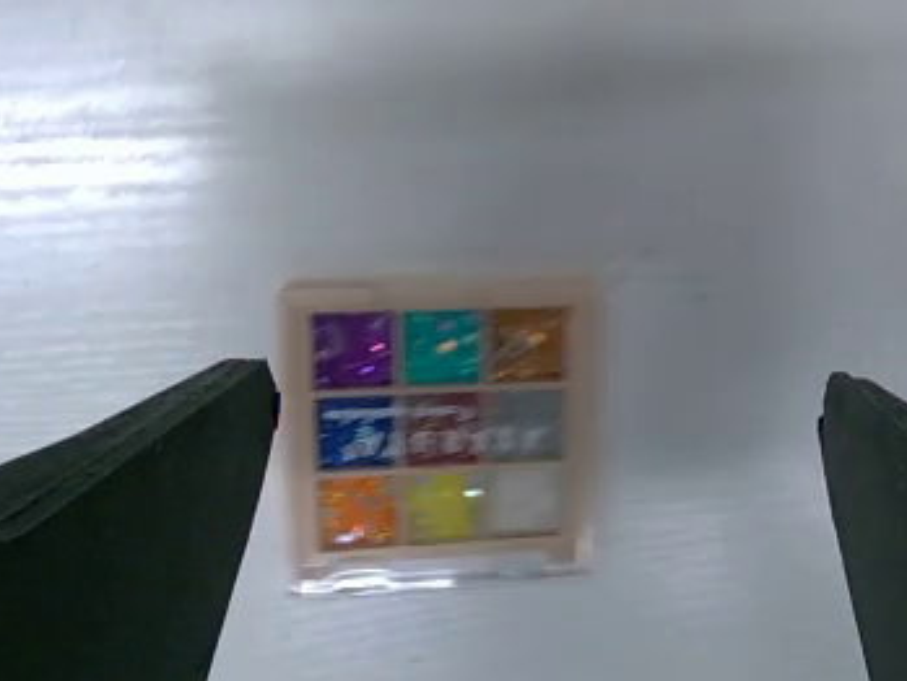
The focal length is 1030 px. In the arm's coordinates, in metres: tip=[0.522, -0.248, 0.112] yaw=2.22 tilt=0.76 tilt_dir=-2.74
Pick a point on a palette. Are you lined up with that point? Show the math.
Palette: at (440, 398)
Spot straight below the gripper: (472, 295)
Error right in the picture ≈ -0.007 m
Error up in the picture ≈ -0.024 m
Picture right, in the arm's axes = (cos(yaw), sin(yaw)) = (cos(2.22), sin(2.22)) = (-0.605, 0.797)
Picture up, in the arm's axes = (-sin(yaw), cos(yaw)) = (-0.797, -0.605)
Move = error right × picture right + error up × picture up = -0.007 × (-0.605, 0.797) + (-0.024) × (-0.797, -0.605) = (0.023, 0.009) m
New position = tip + move = (0.522, -0.248) + (0.023, 0.009) = (0.545, -0.239) m
Length of the move = √(0.023² + 0.009²) = 0.025 m
Lined up (within 0.02 m)? 0.025 ≥ 0.02, so no
